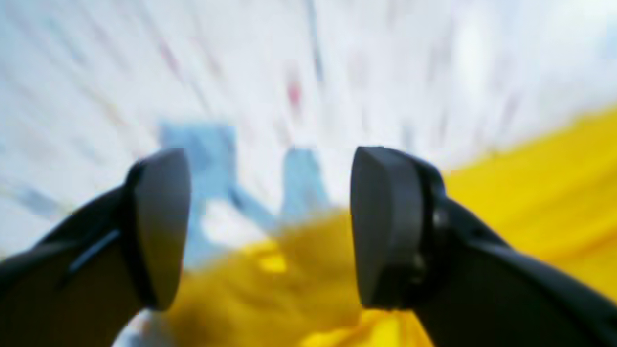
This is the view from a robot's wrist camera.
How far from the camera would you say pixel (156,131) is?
196 millimeters

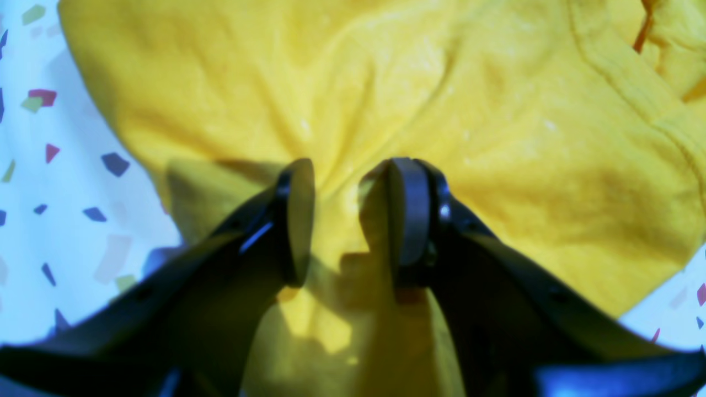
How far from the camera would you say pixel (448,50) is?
123 millimeters

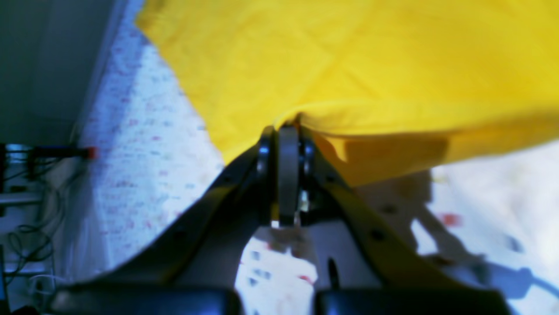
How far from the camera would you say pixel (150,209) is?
341 millimeters

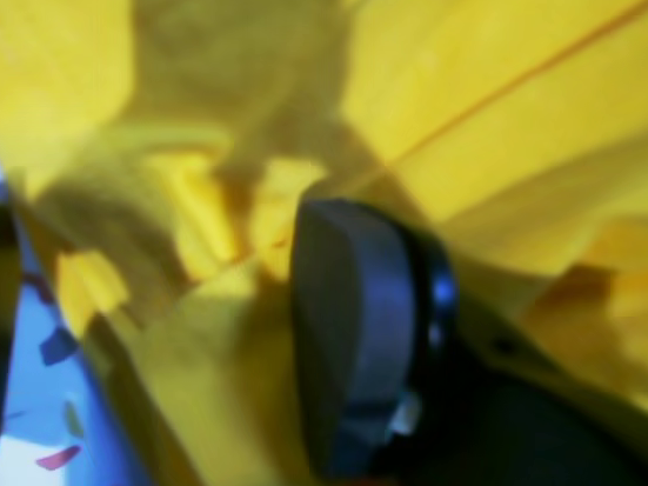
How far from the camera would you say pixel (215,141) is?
118 millimeters

